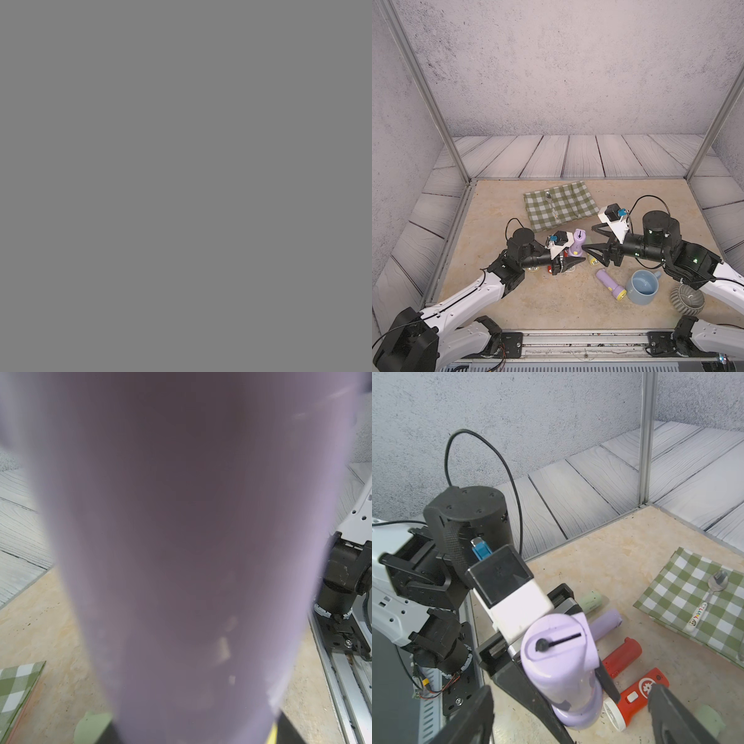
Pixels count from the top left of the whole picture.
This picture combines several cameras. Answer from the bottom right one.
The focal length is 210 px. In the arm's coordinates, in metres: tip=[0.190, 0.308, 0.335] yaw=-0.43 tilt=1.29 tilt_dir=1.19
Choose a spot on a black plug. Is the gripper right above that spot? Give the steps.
Black plug: pixel (542, 644)
Where the gripper would land: (575, 689)
Offset right in the picture ≈ -0.013 m
Offset up in the picture ≈ 0.015 m
Picture right, in the arm's axes = (cos(yaw), sin(yaw)) = (cos(-0.43), sin(-0.43)) = (0.909, -0.417)
Picture up, in the arm's axes = (-sin(yaw), cos(yaw)) = (0.417, 0.909)
Move = offset right × picture right + offset up × picture up = -0.013 × (0.909, -0.417) + 0.015 × (0.417, 0.909) = (-0.006, 0.019) m
Goal = tip + move = (0.190, 0.308) + (-0.006, 0.019) = (0.184, 0.327) m
Distance to move = √((-0.006)² + 0.019²) = 0.01992 m
Lined up (within 0.02 m)? 0.01992 < 0.02, so yes
